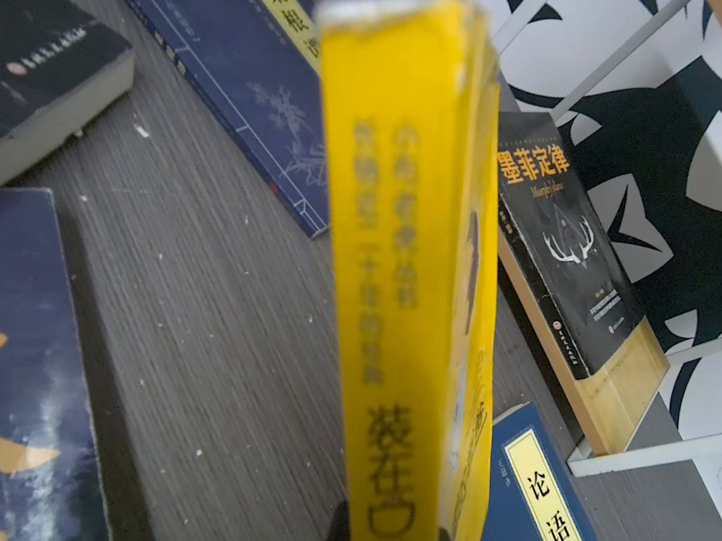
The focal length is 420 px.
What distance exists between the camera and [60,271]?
0.556 ft

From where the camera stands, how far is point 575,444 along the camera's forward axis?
0.32 m

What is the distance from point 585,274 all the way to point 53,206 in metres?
0.34

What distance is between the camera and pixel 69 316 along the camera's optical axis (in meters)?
0.16

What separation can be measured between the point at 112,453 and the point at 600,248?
38.2 centimetres

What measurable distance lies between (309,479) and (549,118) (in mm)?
376

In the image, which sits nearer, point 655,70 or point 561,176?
point 561,176

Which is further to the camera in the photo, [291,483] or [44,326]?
[291,483]

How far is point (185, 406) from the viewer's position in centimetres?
18.7

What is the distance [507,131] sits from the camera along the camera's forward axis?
0.35 metres

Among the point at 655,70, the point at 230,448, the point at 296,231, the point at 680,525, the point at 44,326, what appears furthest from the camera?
the point at 655,70

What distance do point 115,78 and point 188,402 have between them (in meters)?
0.15

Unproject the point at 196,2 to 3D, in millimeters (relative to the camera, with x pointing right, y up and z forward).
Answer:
(-95, 147, 278)

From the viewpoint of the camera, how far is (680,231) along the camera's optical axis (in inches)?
17.60

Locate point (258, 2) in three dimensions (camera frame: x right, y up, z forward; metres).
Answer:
(-0.065, 0.167, 0.308)

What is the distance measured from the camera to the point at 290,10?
0.32 m

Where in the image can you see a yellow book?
(389, 204)

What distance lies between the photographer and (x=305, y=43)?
31.6 centimetres
